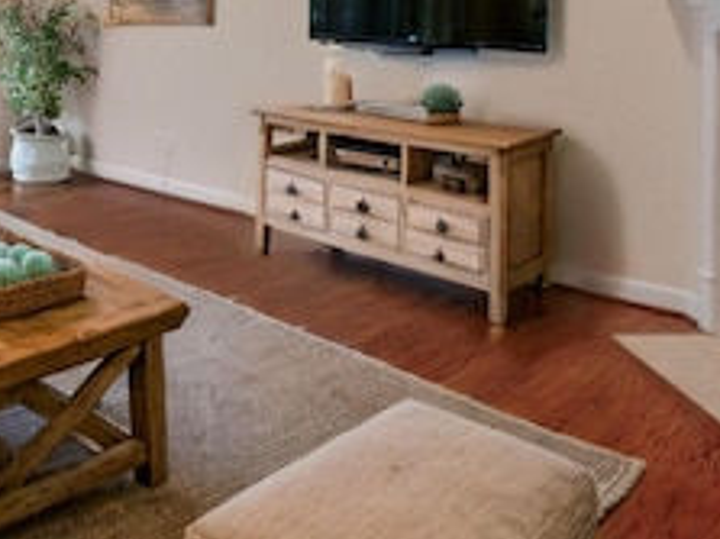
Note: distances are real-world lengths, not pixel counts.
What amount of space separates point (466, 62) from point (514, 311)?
4.13 feet

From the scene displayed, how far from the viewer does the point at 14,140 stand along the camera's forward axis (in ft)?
21.7

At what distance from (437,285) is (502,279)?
56 centimetres

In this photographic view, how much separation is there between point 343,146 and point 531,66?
0.90m

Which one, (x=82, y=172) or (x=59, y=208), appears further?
(x=82, y=172)

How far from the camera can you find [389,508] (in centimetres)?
161

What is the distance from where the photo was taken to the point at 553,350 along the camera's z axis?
12.8 feet

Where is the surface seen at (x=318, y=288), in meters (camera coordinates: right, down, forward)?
(-0.20, 0.08, 4.51)

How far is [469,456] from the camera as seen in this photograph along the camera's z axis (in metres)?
1.80

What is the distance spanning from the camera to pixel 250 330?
3846 mm

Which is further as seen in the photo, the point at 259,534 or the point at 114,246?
the point at 114,246

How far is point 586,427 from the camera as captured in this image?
3.22m

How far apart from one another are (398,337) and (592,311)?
2.94ft

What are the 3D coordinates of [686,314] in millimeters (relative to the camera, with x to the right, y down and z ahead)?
(1256, 177, 4340)

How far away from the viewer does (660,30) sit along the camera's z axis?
4272 millimetres

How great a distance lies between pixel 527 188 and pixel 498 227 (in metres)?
0.35

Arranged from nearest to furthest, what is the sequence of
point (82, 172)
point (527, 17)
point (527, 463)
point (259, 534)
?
point (259, 534) → point (527, 463) → point (527, 17) → point (82, 172)

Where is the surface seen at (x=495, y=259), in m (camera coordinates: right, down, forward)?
(0.50, -0.04, 4.15)

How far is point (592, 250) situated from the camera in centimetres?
461

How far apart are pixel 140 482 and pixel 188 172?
388cm

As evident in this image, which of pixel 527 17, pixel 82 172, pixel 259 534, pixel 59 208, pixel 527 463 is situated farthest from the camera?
pixel 82 172

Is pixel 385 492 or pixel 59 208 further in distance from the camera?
pixel 59 208

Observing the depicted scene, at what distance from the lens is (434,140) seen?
4326mm
